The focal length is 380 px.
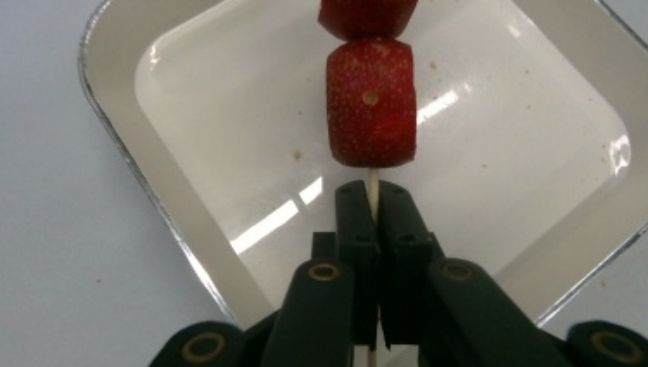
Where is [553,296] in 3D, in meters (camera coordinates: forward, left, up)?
(0.115, -0.072, -0.036)

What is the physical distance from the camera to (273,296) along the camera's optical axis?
111mm

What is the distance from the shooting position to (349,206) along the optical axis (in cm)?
8.9

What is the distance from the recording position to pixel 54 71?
129 mm

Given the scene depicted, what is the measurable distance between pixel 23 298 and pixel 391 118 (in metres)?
0.117

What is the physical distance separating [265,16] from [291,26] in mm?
10

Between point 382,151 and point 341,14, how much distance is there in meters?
0.031

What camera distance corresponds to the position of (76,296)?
11.1 cm

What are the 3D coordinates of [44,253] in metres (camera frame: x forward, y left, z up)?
(0.114, 0.085, -0.021)

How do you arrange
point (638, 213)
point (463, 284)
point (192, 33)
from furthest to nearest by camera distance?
1. point (192, 33)
2. point (638, 213)
3. point (463, 284)

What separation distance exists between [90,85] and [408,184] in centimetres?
9.9

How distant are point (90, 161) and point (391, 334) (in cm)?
10.7

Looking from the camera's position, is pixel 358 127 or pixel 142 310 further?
pixel 142 310

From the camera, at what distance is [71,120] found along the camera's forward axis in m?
0.125

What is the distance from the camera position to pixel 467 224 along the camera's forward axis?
118 mm

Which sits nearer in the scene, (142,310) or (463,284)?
(463,284)

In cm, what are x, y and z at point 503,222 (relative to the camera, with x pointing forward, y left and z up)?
(11.9, -5.8, -1.3)

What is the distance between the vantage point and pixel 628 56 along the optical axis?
0.398 ft

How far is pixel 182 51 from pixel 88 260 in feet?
0.244

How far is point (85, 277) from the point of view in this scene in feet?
0.368

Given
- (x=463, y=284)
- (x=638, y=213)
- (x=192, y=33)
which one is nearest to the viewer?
(x=463, y=284)

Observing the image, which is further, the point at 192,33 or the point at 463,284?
the point at 192,33

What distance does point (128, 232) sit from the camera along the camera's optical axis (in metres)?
0.116
